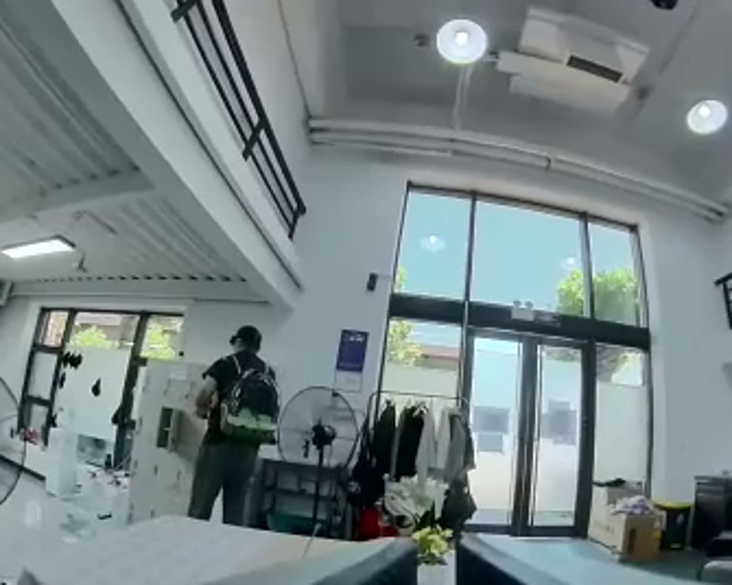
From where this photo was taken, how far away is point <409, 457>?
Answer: 271.7 centimetres
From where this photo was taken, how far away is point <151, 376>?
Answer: 319.9 centimetres
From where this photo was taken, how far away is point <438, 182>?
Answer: 446.2 centimetres
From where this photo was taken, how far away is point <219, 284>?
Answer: 391.3 centimetres
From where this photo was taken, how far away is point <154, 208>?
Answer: 266.3 centimetres
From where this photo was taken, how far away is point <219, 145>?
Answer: 207.2 centimetres
